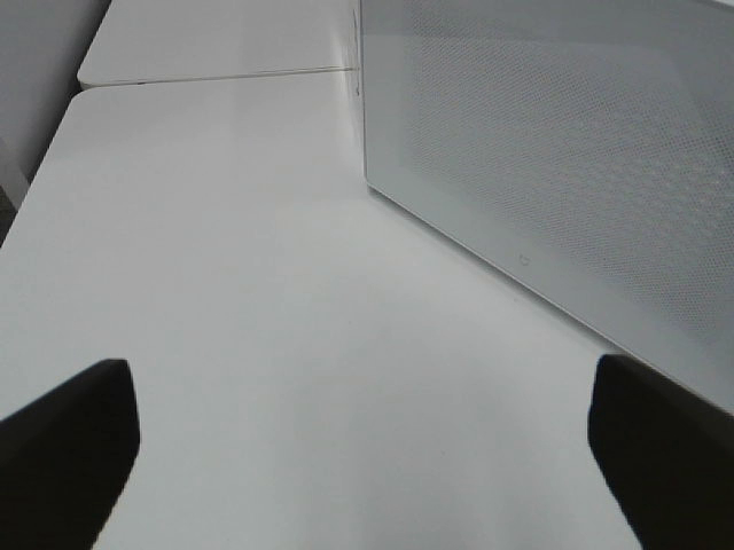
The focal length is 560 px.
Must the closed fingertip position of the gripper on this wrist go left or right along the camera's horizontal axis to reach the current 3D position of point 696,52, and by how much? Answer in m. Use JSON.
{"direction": "right", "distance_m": 0.157}

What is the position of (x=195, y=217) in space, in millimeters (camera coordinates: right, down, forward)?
(-159, -31, 534)

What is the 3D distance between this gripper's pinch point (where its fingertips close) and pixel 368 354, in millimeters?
305

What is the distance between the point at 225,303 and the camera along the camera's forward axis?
0.462 meters

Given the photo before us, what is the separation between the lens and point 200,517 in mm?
349

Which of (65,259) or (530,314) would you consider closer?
(530,314)

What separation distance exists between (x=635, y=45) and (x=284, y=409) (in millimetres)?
307

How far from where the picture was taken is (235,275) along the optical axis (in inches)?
18.97

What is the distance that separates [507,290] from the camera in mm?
459

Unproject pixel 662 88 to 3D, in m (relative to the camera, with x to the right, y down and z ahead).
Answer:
(0.151, -0.082, 0.290)

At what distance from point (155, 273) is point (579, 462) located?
35.9 centimetres

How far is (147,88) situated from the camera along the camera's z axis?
2.275 feet

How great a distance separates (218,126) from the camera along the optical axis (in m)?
0.632

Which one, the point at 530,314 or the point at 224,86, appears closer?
the point at 530,314

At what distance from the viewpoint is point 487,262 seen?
47.9cm

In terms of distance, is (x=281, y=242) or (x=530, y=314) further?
(x=281, y=242)

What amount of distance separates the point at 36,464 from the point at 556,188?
34.6 cm

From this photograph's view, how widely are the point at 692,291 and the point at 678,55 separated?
0.464 feet

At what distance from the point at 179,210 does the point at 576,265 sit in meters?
0.358

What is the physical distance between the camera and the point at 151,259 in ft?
1.639

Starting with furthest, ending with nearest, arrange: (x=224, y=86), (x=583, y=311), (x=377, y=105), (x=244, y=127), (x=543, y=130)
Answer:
(x=224, y=86)
(x=244, y=127)
(x=377, y=105)
(x=583, y=311)
(x=543, y=130)

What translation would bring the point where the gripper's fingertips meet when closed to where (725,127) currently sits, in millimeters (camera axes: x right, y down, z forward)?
(175, -91, 156)

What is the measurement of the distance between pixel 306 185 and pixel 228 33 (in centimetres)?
34.9

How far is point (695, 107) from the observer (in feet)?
0.926

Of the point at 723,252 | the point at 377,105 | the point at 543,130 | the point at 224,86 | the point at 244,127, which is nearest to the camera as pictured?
the point at 723,252

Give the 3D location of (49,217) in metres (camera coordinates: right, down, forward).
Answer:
(-0.299, -0.032, 0.542)

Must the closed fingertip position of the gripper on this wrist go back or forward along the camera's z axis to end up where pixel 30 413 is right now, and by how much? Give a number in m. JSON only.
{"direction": "back", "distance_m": 0.027}
